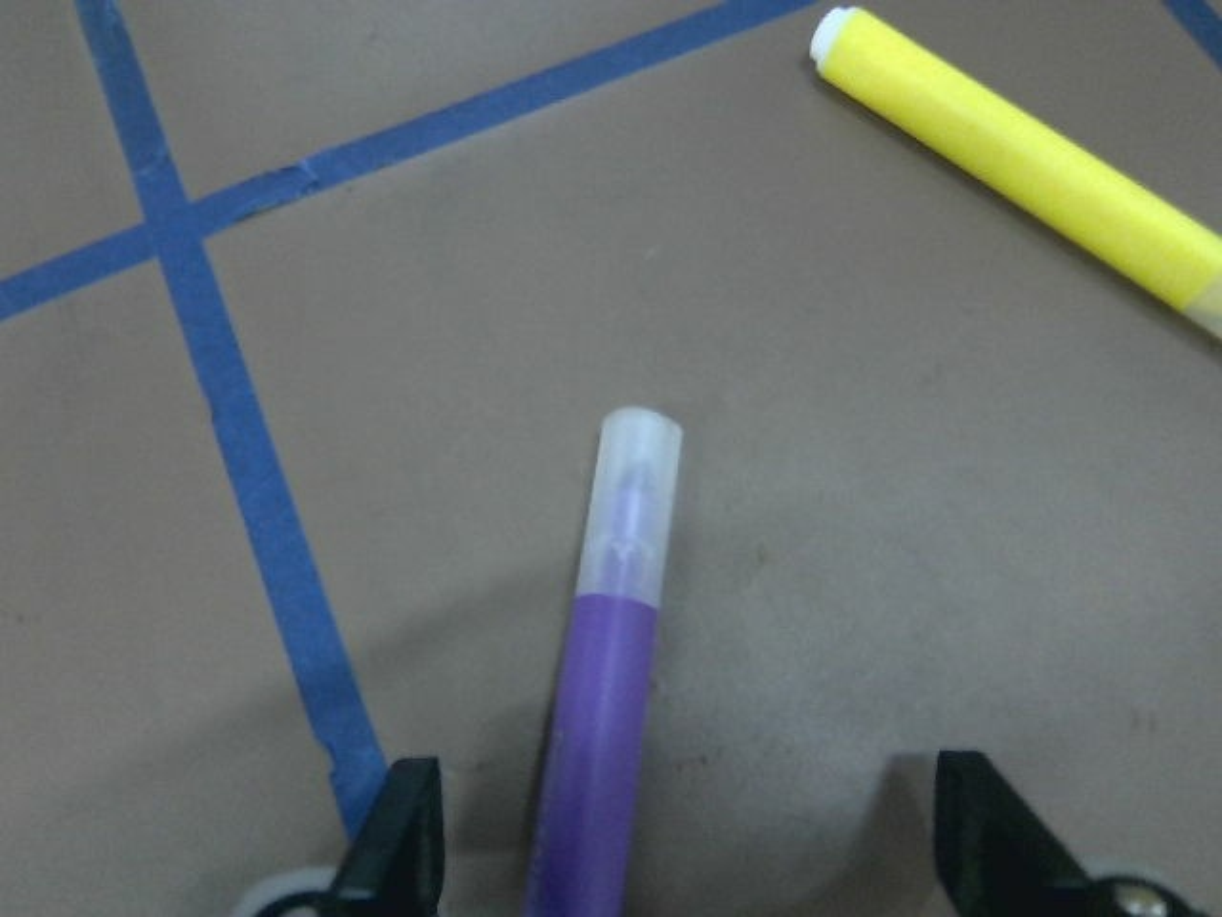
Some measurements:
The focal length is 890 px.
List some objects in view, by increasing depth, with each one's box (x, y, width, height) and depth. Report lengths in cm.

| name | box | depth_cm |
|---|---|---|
| purple marker | [523, 407, 159, 510] | 14.2 |
| yellow marker | [811, 8, 411, 330] | 17.6 |

